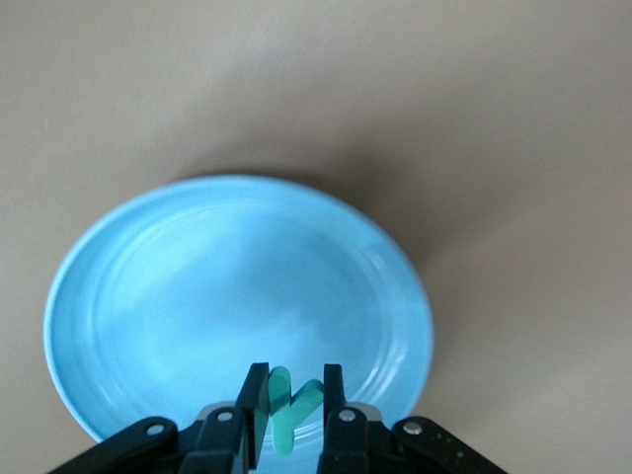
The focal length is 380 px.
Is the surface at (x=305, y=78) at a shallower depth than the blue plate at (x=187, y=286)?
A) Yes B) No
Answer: A)
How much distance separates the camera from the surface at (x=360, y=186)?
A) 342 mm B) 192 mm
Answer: B)
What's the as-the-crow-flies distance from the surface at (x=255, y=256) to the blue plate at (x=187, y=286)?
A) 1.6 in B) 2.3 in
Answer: A)
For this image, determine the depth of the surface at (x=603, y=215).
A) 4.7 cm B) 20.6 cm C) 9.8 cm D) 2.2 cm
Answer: B)
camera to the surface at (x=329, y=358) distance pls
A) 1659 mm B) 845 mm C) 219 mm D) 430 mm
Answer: C)
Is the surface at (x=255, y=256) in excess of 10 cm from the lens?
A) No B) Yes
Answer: B)
